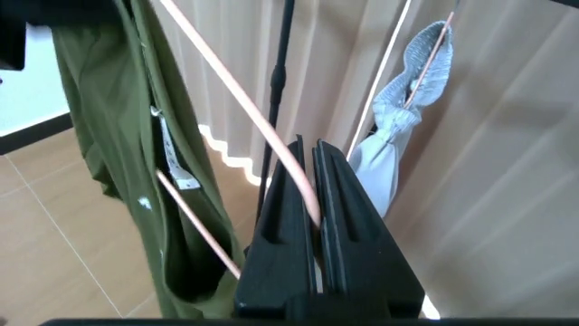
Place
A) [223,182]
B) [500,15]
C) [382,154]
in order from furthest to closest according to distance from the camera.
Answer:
[223,182]
[500,15]
[382,154]

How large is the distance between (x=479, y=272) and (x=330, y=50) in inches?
29.56

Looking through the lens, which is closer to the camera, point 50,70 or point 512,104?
point 512,104

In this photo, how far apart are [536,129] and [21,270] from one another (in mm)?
1557

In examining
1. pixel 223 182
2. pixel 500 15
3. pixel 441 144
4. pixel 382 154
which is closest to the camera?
pixel 382 154

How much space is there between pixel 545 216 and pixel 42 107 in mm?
1957

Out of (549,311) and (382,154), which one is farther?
(549,311)

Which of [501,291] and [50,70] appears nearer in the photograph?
[501,291]

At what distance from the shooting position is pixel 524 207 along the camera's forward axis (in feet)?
2.145

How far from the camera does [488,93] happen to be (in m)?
0.563

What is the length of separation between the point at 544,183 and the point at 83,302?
135.4 centimetres

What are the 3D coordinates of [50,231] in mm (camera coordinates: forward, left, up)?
(1120, 918, -268)

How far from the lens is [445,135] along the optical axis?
66.1 cm

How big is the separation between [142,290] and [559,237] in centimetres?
121.8

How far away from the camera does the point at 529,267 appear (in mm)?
736

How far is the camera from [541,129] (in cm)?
54.9

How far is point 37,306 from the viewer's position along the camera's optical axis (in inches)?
37.86

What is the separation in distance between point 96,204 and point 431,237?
1.266 metres

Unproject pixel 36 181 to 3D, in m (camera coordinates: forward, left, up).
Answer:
(1.245, 1.078, -0.084)

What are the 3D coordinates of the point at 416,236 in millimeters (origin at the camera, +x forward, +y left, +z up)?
(897, -395, -229)

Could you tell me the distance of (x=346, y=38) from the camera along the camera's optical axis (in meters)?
0.663

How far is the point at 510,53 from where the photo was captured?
0.508 metres

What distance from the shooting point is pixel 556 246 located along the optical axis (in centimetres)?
66.5
